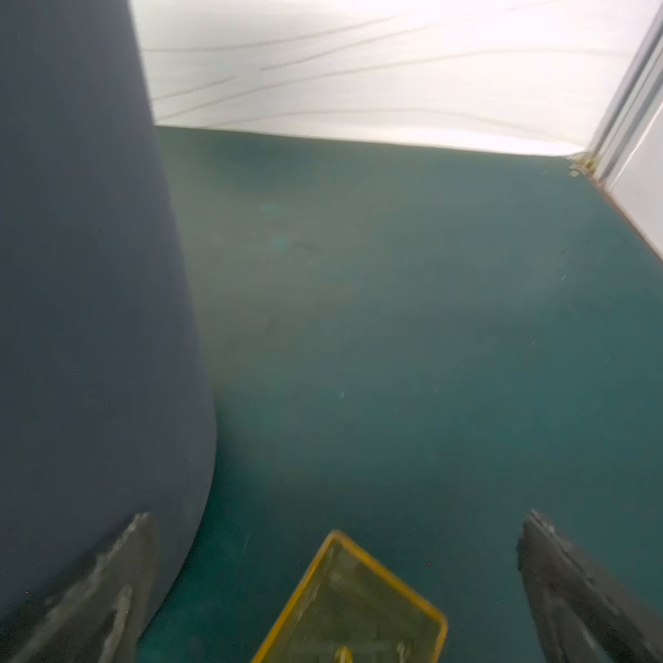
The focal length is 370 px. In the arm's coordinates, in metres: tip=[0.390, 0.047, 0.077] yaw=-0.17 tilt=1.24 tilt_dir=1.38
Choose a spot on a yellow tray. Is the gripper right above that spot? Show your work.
Yellow tray: at (348, 603)
Where the gripper would land: (325, 584)
Offset right in the image ≈ 0.008 m
Offset up in the image ≈ -0.004 m
Image right, in the arm's axes = (cos(yaw), sin(yaw)) = (cos(-0.17), sin(-0.17)) = (0.986, -0.169)
Image up, in the arm's axes = (-sin(yaw), cos(yaw)) = (0.169, 0.986)
Move = offset right × image right + offset up × image up = 0.008 × (0.986, -0.169) + (-0.004) × (0.169, 0.986) = (0.007, -0.005) m
Target = tip + move = (0.390, 0.047) + (0.007, -0.005) = (0.397, 0.042) m
Distance to move = √(0.007² + (-0.005)²) = 0.009 m
Lined up (within 0.02 m)? 0.009 < 0.02, so yes
